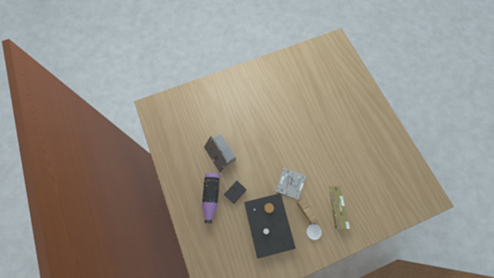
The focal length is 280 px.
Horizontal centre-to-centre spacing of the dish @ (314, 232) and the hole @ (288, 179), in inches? 8.9 inches
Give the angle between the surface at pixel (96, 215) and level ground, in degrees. 90 deg
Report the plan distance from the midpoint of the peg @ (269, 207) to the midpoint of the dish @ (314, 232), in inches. 7.7 inches
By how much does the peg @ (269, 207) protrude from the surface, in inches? 0.7 inches
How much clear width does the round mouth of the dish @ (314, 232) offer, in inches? 2.0 inches
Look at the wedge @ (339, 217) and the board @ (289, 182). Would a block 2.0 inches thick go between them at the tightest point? yes
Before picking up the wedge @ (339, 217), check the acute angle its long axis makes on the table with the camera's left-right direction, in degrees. 87 deg
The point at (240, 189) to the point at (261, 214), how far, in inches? 5.0 inches
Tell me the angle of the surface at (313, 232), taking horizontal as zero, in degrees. 0 deg
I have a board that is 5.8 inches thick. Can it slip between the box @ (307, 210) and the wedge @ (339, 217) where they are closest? no
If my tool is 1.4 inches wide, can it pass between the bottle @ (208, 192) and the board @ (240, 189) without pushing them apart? no
